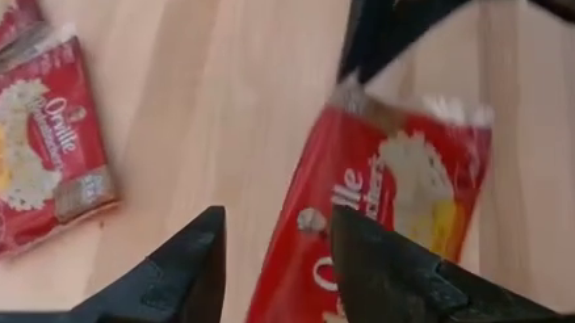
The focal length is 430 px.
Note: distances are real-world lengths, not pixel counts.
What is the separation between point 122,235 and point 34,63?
169 millimetres

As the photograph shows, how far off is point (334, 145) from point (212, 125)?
0.431 feet

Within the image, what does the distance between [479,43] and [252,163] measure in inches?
6.49

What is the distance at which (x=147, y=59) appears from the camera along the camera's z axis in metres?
0.324

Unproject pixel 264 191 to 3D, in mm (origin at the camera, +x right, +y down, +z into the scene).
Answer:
(-15, 19, 271)

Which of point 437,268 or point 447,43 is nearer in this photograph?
point 437,268

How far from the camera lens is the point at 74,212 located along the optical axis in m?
0.269

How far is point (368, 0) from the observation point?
179 mm

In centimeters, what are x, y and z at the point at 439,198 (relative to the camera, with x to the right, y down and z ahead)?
(7.1, 1.8, 21.1)

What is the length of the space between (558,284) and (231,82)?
226mm

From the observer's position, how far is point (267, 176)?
0.274 meters

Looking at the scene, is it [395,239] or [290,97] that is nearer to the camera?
[395,239]

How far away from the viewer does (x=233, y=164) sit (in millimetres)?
281

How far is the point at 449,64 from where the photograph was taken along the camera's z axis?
0.282 m

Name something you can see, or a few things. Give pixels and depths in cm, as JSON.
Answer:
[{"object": "held bag", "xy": [418, 185], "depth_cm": 20.6}]

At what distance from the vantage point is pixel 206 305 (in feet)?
0.252

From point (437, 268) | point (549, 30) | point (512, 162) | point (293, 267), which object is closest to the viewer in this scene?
point (437, 268)

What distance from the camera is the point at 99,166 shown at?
0.279 metres
